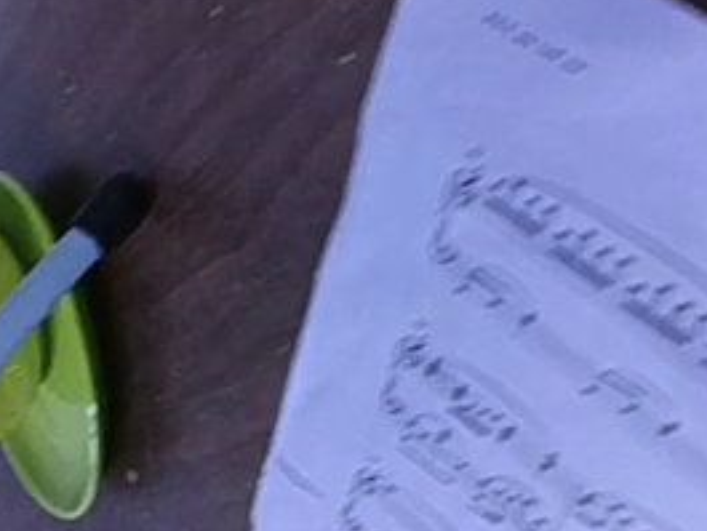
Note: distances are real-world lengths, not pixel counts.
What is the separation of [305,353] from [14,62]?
0.754 feet

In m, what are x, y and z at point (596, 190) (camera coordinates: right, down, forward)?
(0.046, -0.014, 0.166)

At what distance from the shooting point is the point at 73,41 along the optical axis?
1.099 feet

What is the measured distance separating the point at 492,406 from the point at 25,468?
29.1 cm

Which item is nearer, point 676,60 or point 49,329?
point 676,60

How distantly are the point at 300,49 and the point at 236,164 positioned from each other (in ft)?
0.145

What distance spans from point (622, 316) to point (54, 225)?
0.271 meters

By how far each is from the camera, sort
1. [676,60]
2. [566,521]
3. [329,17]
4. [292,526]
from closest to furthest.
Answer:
[676,60], [566,521], [329,17], [292,526]

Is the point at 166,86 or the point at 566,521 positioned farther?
the point at 166,86

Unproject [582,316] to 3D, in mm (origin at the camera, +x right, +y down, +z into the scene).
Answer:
(45, 10, 175)

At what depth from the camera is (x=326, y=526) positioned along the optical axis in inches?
10.12

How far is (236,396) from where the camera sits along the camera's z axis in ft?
0.929

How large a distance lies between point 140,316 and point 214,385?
0.050 m

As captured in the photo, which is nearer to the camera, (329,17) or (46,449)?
(329,17)

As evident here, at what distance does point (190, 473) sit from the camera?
0.317 meters

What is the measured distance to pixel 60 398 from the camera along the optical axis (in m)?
0.381

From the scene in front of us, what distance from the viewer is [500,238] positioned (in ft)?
0.610

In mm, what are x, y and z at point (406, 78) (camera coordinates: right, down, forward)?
(11, -41, 198)

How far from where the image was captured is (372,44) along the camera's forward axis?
0.690 feet

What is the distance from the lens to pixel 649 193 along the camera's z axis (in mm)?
158

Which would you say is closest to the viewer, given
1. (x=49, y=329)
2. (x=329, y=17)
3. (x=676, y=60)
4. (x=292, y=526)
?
(x=676, y=60)

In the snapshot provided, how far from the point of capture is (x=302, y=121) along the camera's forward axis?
0.235m

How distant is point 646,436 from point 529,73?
7.5 cm
